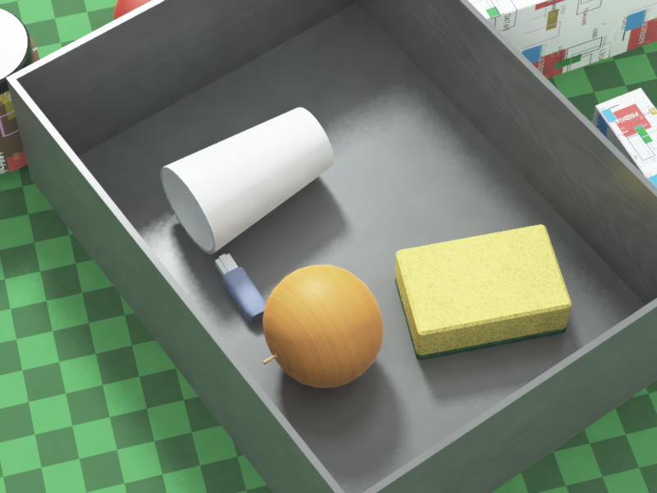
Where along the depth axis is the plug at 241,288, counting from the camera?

4.1 ft

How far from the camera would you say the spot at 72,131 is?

4.3 ft

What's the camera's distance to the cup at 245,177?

4.1 ft

